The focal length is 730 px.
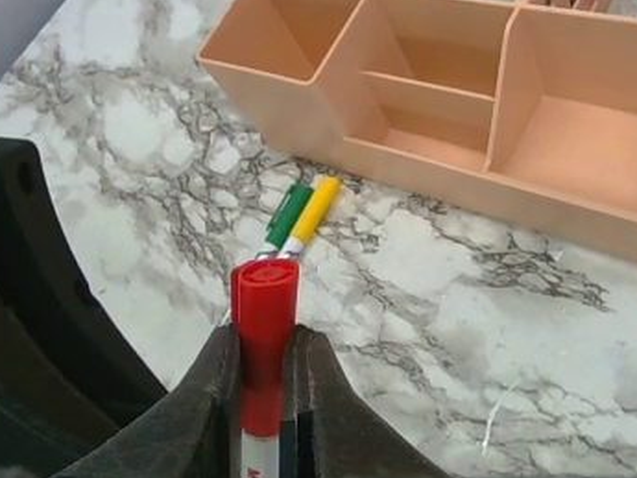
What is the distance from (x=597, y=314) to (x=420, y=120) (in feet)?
0.440

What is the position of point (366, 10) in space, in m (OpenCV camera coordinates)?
(0.024, -0.113, 0.363)

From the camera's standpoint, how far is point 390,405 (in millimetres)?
354

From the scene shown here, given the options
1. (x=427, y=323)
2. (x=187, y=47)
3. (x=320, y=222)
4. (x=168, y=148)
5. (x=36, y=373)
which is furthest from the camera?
(x=187, y=47)

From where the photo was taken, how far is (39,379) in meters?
0.153

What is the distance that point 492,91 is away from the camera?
37.9cm

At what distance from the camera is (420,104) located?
376 mm

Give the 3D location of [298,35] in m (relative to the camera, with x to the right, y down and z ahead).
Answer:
(-0.012, -0.120, 0.433)

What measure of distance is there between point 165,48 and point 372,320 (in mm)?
302

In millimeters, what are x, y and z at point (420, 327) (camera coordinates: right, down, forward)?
(51, 45, 367)

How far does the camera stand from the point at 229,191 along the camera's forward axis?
0.464 metres

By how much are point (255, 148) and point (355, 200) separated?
8.9cm

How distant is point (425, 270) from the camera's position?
380 mm

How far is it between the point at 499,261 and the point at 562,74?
0.094 meters

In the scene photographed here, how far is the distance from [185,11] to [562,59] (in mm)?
337

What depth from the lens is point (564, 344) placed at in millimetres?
333

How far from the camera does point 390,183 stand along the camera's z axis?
41.2 centimetres

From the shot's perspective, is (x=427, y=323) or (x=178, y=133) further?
(x=178, y=133)

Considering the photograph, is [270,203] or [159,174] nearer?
[270,203]

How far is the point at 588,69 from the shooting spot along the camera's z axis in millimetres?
332

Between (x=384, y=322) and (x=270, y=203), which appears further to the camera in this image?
(x=270, y=203)

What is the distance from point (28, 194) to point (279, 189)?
278 mm

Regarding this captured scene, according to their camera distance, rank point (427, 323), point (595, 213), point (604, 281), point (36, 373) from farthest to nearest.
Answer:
1. point (427, 323)
2. point (604, 281)
3. point (595, 213)
4. point (36, 373)
